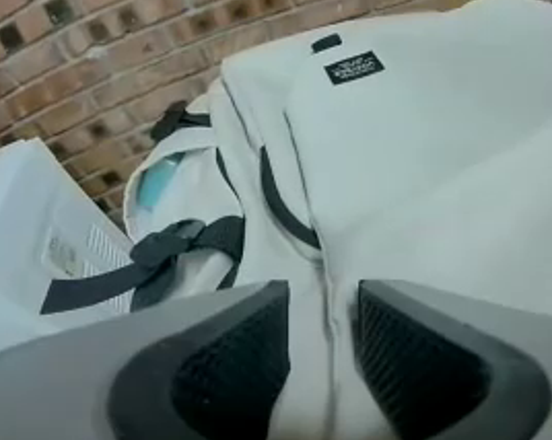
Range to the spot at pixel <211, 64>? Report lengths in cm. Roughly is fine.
~55 cm.

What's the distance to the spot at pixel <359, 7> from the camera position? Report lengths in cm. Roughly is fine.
~53 cm.

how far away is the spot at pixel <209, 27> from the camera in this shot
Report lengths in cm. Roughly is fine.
~50 cm.

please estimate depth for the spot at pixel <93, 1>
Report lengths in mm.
~404 mm.

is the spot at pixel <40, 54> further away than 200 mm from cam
Yep.

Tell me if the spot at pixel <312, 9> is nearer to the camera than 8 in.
Nope.

